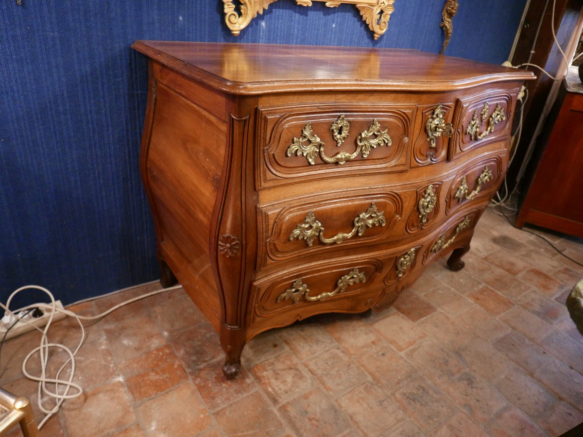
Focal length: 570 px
<question>Let me know the length of the top drawer at x=332, y=141. Use meters. Roughly is fine. Digits only.</question>
<answer>0.4</answer>
<question>Can you estimate how wide the walnut chest of drawers at x=314, y=172 actually is, in meters? Roughly is fine. Digits only.</question>
<answer>1.2</answer>
<question>how far apart the top drawer at x=332, y=141 and the walnut chest of drawers at x=314, y=172
Use meters. Roughly is fine. Digits only.</question>
<answer>0.1</answer>
